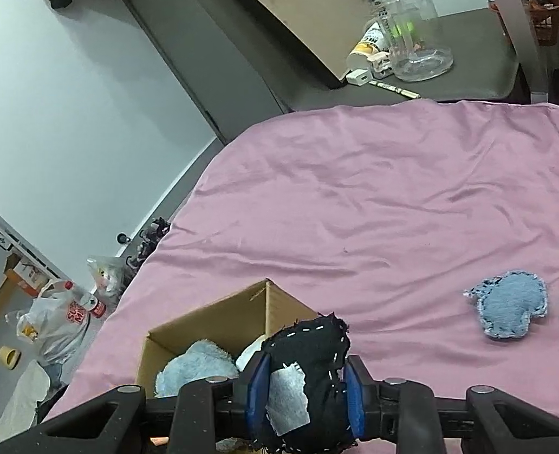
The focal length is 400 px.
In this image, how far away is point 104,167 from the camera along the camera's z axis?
1454mm

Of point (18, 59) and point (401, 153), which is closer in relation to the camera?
point (401, 153)

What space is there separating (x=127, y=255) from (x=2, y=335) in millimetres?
1196

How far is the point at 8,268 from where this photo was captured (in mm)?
1640

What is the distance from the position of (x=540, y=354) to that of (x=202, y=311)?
0.279 m

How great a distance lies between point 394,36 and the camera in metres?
0.645

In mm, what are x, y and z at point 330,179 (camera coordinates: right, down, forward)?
(65, -62, 521)

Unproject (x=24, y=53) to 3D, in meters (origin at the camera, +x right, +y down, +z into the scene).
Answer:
(-0.909, -0.633, 1.136)

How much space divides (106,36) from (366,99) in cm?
119.6

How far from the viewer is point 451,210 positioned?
15.51 inches

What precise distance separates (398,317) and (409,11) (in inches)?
20.67

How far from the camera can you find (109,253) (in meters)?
1.494

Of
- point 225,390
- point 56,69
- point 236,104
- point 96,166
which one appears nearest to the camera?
point 225,390

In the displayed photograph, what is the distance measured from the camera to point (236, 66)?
1.420 m

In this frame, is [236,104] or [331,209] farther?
[236,104]

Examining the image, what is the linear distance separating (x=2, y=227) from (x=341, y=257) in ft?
4.625

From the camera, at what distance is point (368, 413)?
9.0 cm

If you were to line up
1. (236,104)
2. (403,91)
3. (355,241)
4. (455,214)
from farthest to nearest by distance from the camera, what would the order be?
(236,104)
(403,91)
(355,241)
(455,214)

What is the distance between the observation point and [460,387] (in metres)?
0.264

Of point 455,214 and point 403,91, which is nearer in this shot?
point 455,214

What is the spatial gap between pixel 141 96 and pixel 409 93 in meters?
1.244

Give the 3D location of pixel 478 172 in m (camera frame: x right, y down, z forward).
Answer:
(0.214, -0.063, 0.400)

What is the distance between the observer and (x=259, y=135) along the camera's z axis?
0.709 meters
